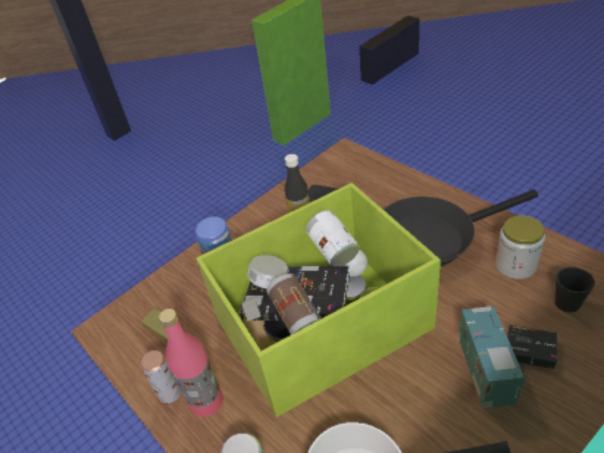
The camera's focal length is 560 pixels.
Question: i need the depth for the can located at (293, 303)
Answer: 1.07 m

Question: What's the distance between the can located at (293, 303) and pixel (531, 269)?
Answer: 0.59 m

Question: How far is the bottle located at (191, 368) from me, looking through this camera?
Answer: 1.04 m

